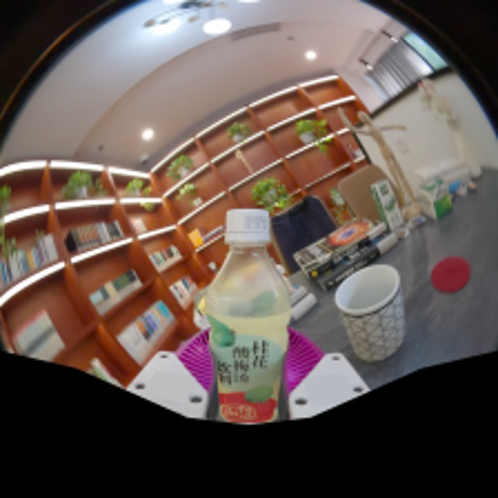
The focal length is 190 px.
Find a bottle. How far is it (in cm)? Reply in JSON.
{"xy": [245, 323], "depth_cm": 9.5}
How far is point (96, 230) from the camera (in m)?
1.25
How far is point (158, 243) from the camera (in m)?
2.27
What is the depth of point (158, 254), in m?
2.10
